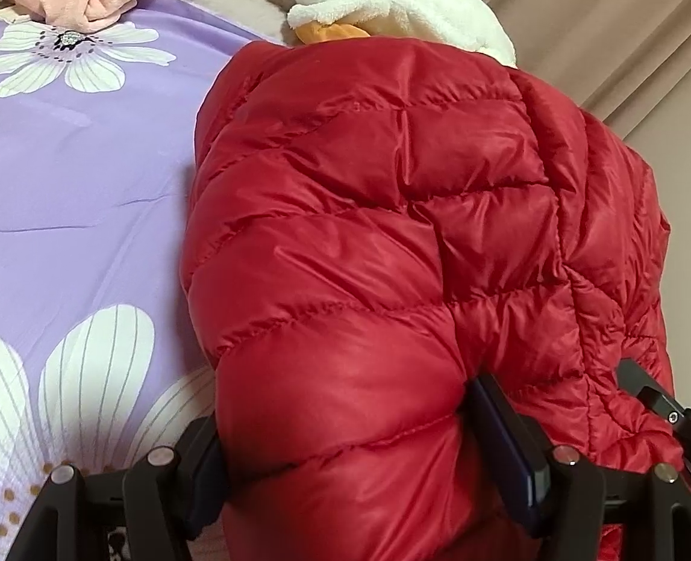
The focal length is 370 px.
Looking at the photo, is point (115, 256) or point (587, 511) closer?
point (587, 511)

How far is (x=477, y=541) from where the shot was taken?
0.08 m

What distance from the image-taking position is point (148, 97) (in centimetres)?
26.1

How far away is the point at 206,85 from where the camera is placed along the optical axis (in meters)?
0.31

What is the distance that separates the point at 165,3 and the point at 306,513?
20.20 inches

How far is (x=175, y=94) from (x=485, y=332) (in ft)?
1.06

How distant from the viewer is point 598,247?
11.4cm

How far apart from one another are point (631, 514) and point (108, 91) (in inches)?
15.66

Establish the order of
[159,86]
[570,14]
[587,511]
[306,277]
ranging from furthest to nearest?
[570,14]
[159,86]
[306,277]
[587,511]

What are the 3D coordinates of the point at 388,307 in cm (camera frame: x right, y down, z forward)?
(1.2, 0.7, 10.0)

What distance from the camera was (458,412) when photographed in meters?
0.10

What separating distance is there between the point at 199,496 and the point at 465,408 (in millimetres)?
79

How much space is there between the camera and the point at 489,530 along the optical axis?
3.11 inches

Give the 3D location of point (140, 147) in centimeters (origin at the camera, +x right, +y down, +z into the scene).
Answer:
(-15.3, -9.9, 23.0)

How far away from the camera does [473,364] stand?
10.9 cm

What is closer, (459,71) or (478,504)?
(478,504)

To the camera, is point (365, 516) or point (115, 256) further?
point (115, 256)

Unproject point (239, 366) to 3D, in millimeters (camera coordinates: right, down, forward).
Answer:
(-29, 23, 94)

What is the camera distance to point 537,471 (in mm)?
66

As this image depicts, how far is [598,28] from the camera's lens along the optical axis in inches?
30.35

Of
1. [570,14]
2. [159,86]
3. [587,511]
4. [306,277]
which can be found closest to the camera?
[587,511]

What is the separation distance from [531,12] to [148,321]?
131.1cm

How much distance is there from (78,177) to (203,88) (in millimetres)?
168
